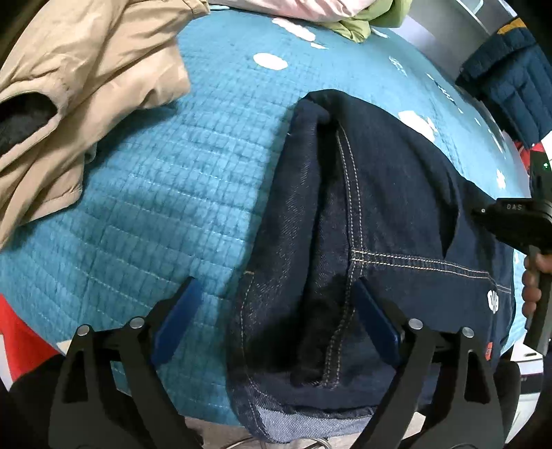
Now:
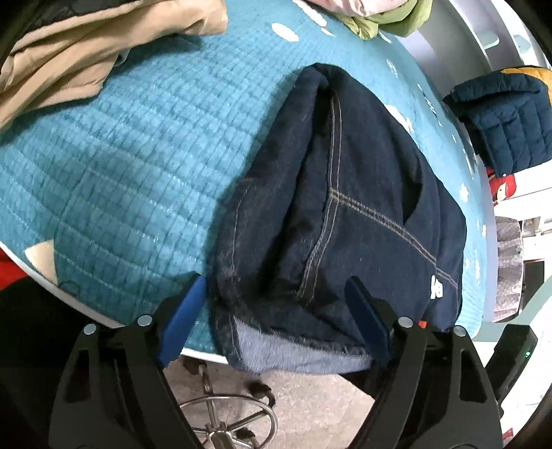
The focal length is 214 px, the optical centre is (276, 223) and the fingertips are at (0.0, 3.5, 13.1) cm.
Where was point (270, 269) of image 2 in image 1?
[286, 357]
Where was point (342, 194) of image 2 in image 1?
[367, 251]
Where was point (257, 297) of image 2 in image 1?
[276, 384]
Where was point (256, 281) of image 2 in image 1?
[273, 371]
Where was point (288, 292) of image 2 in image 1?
[310, 383]
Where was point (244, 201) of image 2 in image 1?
[247, 303]
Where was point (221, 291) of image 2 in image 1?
[237, 386]
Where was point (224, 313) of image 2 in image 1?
[244, 402]
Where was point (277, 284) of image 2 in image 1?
[297, 375]
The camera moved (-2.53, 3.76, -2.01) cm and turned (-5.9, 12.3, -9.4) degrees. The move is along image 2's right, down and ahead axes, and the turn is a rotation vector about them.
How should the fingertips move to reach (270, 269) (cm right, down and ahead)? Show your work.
Same point in image 1: (286, 357)
Lens distortion: too large to triangulate
Depth by eye ≈ 13.1 cm
Right of the camera = (x - centre x) * depth / focal length = (270 - 276) * 13.1 / 214 = -0.4 cm
Down from the camera = (y - centre y) * depth / focal length = (269 - 223) * 13.1 / 214 = 2.8 cm
Offset = (right, down, depth) - fingertips = (-0.4, 2.8, 13.1) - (0.0, 3.5, 13.1) = (-0.4, -0.7, 0.0) cm
Is that point where the fingertips would close? yes
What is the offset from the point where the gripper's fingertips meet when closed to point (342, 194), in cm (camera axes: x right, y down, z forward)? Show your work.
Same point in image 1: (367, 251)
Lens distortion: too large to triangulate
Depth by eye ≈ 15.1 cm
Right of the camera ≈ 4.9 cm
Down from the camera ≈ -2.1 cm
Offset = (right, down, depth) - fingertips = (4.9, -2.1, 15.1) - (0.0, 3.5, 13.1) = (4.9, -5.6, 2.0) cm
Is that point where the fingertips would close? no
